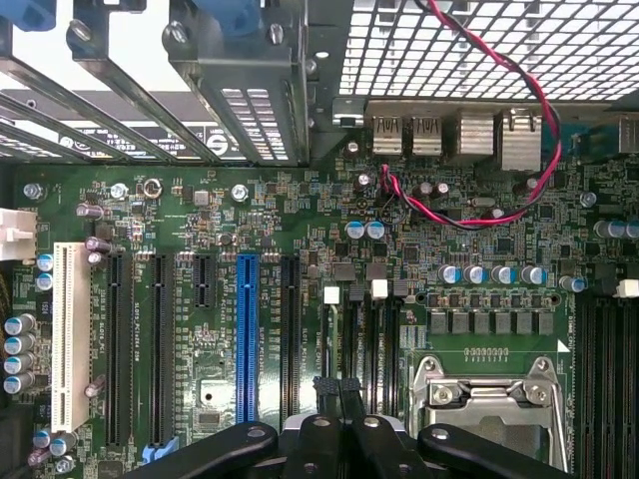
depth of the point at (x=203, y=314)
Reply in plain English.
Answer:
It's about 19.1 cm away.
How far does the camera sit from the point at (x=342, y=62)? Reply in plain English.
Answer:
About 12.5 cm.
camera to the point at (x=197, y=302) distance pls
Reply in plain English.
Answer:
I'd estimate 18.2 cm.
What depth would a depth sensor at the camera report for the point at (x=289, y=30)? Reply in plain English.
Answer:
About 8.2 cm from the camera.
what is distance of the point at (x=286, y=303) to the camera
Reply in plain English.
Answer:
About 18.7 cm.
